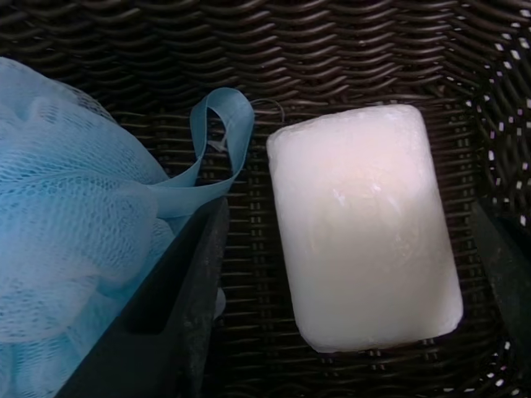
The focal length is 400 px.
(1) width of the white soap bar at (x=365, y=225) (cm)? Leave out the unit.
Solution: 6
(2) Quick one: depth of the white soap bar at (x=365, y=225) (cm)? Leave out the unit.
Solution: 14
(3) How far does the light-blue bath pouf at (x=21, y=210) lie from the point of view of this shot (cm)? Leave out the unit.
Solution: 9
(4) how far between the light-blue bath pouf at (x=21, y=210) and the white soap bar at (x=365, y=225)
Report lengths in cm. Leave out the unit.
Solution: 10
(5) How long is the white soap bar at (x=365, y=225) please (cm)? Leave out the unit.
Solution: 9
